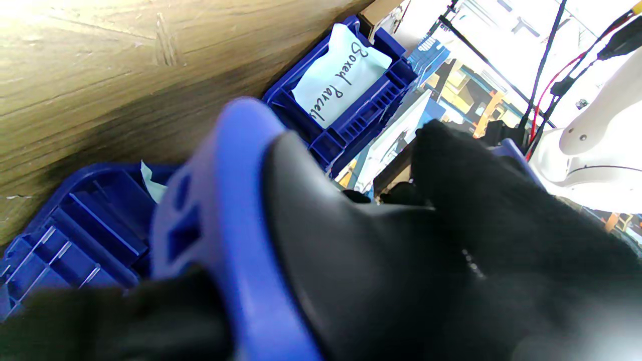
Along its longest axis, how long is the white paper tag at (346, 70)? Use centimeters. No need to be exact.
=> In real life, the white paper tag at (346, 70) is about 13 cm long.
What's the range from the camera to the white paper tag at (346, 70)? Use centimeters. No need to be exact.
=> The camera is separated from the white paper tag at (346, 70) by 40 cm.
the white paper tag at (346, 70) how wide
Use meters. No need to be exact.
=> Side to side, the width of the white paper tag at (346, 70) is about 0.08 m.
